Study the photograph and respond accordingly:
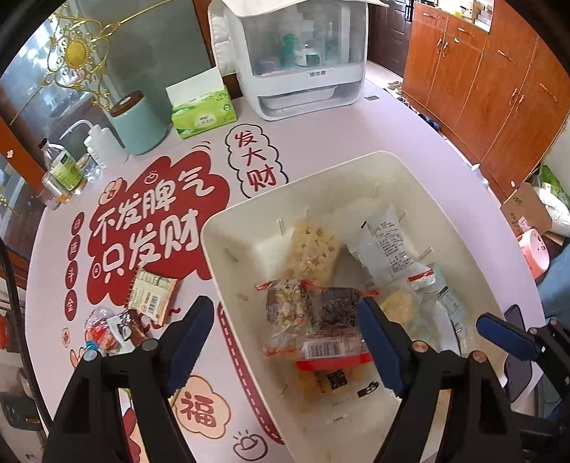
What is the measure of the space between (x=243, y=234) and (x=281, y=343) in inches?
5.10

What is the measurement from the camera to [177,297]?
273mm

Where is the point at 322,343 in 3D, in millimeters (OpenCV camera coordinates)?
(34, 100, 184)

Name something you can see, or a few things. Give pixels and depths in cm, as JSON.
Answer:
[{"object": "white cabinet", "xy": [294, 53], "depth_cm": 31.5}, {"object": "green tissue box", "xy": [202, 113], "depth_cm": 39.8}, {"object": "dark snack", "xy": [320, 322], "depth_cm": 19.5}, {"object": "teal canister", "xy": [136, 124], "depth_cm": 36.9}, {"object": "white bin", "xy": [361, 163], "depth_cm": 25.0}]

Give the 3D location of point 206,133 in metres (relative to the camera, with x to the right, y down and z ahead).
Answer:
(-0.166, -0.212, 0.436)

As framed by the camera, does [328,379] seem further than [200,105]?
No

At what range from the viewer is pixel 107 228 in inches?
13.58

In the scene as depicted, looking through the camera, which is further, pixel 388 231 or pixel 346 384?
pixel 388 231

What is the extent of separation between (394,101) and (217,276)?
1.837 feet

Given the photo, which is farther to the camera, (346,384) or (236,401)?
(236,401)

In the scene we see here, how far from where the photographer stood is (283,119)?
43.1cm

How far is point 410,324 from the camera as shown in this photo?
18.3cm

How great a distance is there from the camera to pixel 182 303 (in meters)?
0.27

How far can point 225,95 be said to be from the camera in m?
0.40

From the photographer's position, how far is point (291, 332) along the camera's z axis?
0.643 feet

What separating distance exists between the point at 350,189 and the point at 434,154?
24.8 centimetres

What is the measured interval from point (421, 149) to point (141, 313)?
0.56m

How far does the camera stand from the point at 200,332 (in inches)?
3.54
